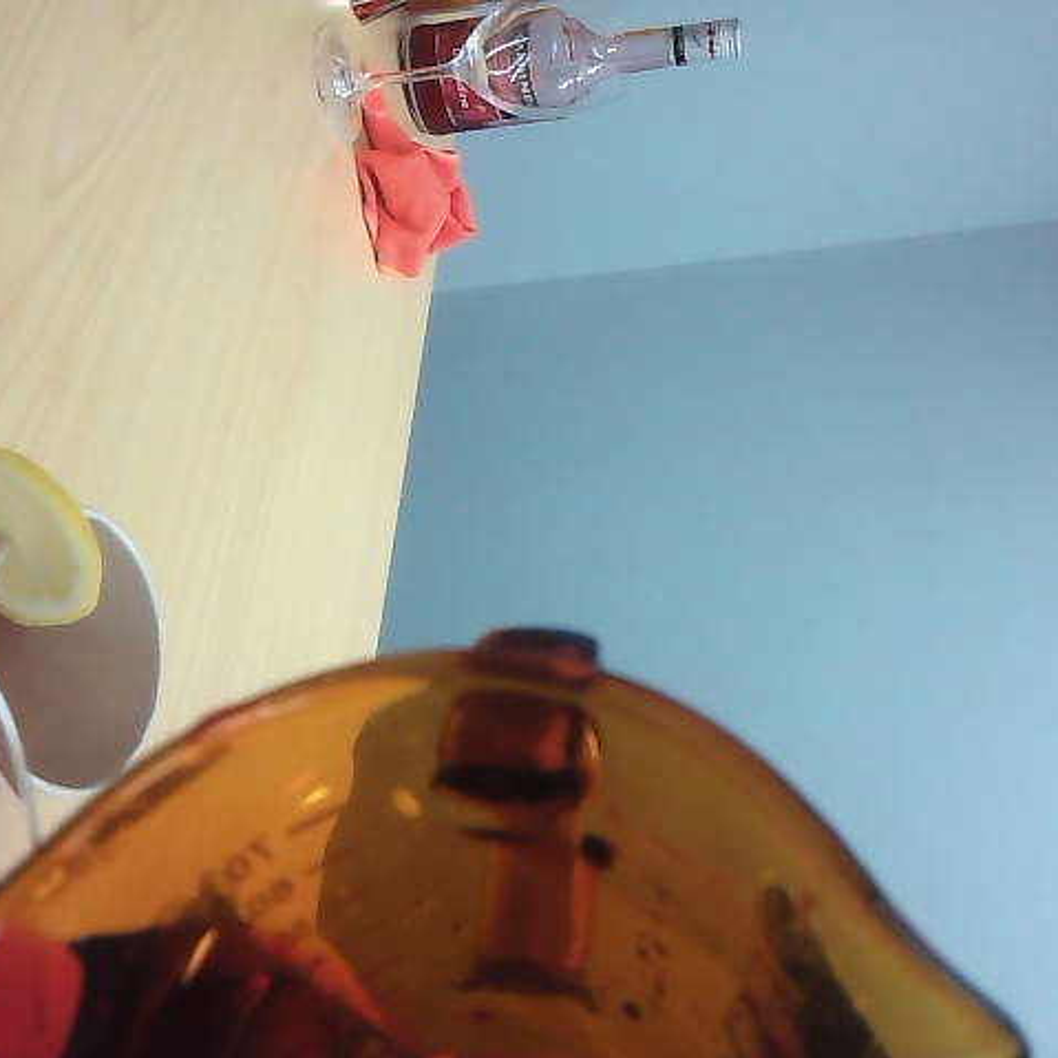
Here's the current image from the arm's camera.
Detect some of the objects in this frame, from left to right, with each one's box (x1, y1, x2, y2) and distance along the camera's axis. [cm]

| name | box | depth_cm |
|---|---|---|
| clear wine glass | [316, 0, 554, 141] | 72.2 |
| red cloth | [356, 91, 477, 276] | 76.6 |

